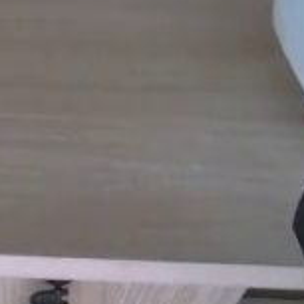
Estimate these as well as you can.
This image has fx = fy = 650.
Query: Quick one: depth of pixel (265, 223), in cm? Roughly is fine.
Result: about 49 centimeters
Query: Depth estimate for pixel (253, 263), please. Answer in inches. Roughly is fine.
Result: about 18 inches
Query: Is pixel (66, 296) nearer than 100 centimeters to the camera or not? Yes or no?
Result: yes
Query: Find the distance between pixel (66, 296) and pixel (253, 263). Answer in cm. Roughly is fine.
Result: about 13 centimeters
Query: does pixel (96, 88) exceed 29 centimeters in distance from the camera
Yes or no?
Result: yes
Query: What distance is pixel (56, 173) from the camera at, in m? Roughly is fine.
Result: about 0.48 meters
